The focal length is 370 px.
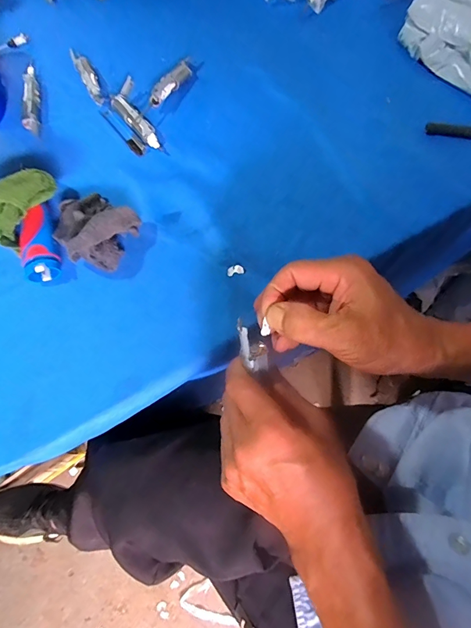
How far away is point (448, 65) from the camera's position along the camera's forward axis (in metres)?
0.499

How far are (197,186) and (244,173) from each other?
0.196 feet

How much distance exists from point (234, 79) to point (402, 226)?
0.305 metres

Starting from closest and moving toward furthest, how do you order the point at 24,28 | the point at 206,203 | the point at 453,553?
the point at 453,553 → the point at 206,203 → the point at 24,28

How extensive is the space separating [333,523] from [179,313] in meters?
0.233

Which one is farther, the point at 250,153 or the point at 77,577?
the point at 77,577

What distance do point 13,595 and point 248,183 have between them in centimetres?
99.6

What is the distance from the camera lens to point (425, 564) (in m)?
0.295

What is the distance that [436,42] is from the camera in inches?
19.68

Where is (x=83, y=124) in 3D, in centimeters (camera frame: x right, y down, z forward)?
(-19.6, -24.4, 48.3)

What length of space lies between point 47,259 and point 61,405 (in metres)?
0.147

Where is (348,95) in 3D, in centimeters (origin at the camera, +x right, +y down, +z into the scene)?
(15.2, -29.5, 50.5)

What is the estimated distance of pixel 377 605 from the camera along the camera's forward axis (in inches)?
9.18

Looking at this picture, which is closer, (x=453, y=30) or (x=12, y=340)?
(x=12, y=340)

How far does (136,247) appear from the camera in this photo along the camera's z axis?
414mm

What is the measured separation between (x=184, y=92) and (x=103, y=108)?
109mm

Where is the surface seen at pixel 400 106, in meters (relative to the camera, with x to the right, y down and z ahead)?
(0.217, -0.273, 0.494)

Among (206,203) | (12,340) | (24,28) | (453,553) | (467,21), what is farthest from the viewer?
(24,28)

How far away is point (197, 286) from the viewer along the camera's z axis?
399 millimetres

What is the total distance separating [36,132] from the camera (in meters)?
0.472

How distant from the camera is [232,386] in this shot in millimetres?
278

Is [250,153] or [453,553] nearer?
[453,553]

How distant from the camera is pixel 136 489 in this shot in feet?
1.071
